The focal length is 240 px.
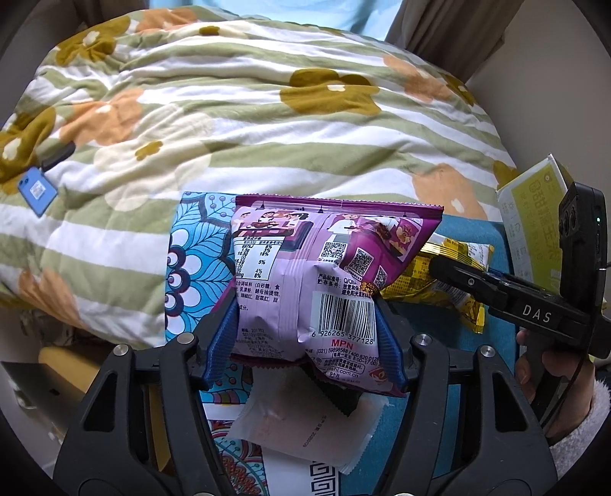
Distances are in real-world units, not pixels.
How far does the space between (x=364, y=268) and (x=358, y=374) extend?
0.161 feet

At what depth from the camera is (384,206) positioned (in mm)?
108

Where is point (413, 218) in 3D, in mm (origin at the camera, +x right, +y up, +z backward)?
(51, 8, -103)

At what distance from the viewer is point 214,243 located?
0.582 feet

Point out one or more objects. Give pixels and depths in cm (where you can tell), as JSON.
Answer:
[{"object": "blue tag", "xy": [36, 190]}, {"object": "purple snack bag", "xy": [305, 267], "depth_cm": 9.4}, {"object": "white packet", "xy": [305, 424], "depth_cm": 11.4}, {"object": "floral striped quilt", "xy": [228, 114], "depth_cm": 44.9}]

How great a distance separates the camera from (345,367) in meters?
0.092

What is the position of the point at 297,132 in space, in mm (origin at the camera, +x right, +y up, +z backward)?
(-18, 217, -464)

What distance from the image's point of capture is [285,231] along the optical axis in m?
0.110

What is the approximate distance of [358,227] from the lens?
102 mm

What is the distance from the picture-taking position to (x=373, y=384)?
8.9cm

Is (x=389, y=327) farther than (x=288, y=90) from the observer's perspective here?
No

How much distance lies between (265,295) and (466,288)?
130 millimetres

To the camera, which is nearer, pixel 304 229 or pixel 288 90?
pixel 304 229

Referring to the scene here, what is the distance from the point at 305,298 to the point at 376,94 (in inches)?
26.69

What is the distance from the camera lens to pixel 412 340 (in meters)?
0.072

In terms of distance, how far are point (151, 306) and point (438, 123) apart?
90.8 centimetres

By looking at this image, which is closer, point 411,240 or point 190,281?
point 411,240

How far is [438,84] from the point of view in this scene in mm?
667
